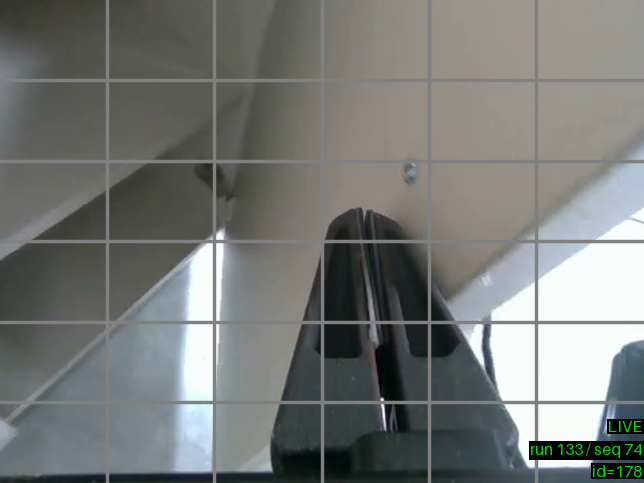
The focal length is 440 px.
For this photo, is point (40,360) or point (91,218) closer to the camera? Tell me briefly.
Should be point (40,360).
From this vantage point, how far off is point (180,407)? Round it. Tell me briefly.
Its depth is about 27in.
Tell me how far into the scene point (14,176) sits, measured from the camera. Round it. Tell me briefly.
I'd estimate 15in.
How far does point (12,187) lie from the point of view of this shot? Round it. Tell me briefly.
It's 15in away.
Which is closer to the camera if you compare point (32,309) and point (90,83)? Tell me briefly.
Point (90,83) is closer to the camera.
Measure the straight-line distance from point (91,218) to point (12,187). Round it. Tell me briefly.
12in
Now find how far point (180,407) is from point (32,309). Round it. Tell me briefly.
Estimated: 10in.
